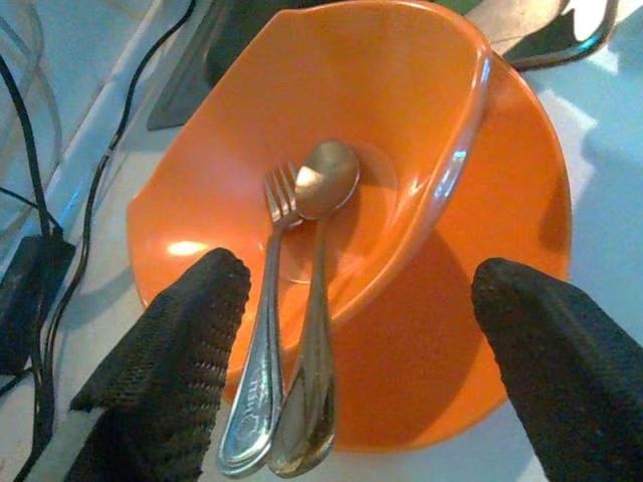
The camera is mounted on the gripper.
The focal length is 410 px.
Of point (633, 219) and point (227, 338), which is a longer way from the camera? Point (633, 219)
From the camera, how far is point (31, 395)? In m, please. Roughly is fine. 0.34 m
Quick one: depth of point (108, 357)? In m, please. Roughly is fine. 0.07 m
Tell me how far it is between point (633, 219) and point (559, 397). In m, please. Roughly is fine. 0.12 m
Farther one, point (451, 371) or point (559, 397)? Point (451, 371)
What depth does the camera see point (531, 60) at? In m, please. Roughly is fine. 0.20 m
